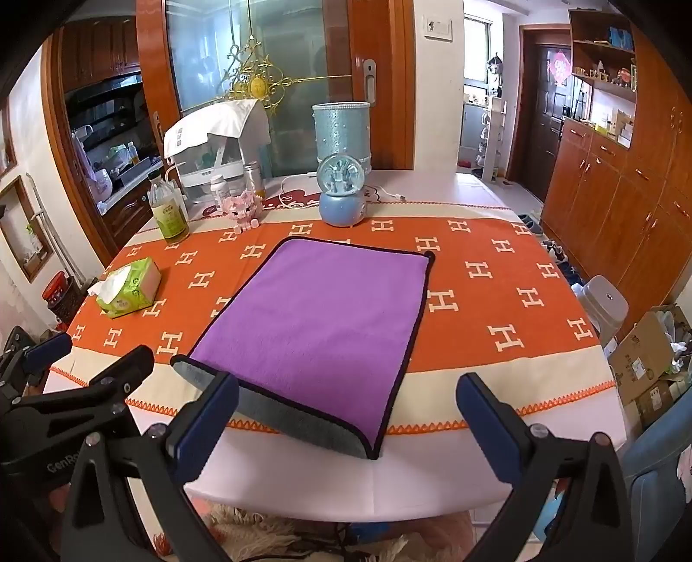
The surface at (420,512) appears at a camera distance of 19.8 cm.
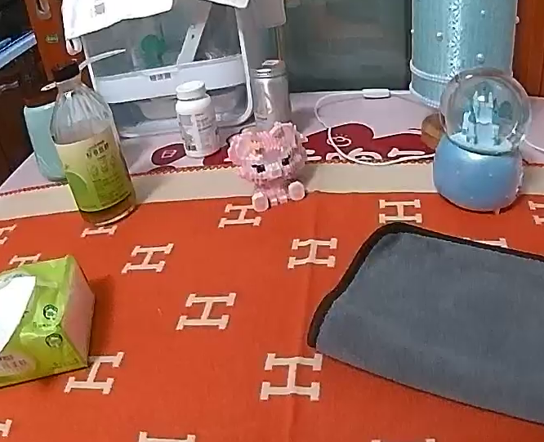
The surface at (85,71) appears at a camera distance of 73.7 cm.
